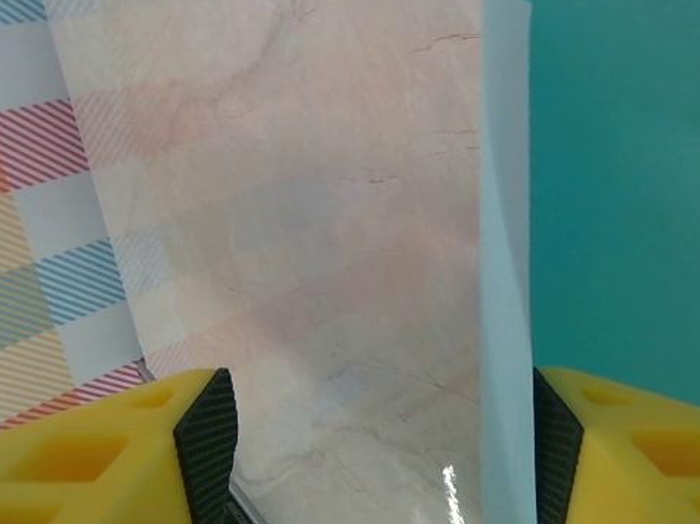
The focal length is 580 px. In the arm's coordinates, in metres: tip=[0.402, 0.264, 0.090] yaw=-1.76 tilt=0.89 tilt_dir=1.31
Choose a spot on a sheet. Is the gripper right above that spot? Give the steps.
Sheet: at (669, 192)
Spot straight below the gripper: (624, 245)
Offset right in the image ≈ 0.008 m
Offset up in the image ≈ 0.016 m
Image right, in the arm's axes = (cos(yaw), sin(yaw)) = (cos(-1.76), sin(-1.76)) = (-0.188, -0.982)
Image up, in the arm's axes = (-sin(yaw), cos(yaw)) = (0.982, -0.188)
Move = offset right × image right + offset up × image up = 0.008 × (-0.188, -0.982) + 0.016 × (0.982, -0.188) = (0.014, -0.011) m
Goal = tip + move = (0.402, 0.264) + (0.014, -0.011) = (0.416, 0.253) m
Length of the move = √(0.014² + (-0.011)²) = 0.018 m
Lined up (within 0.02 m)? 0.018 < 0.02, so yes
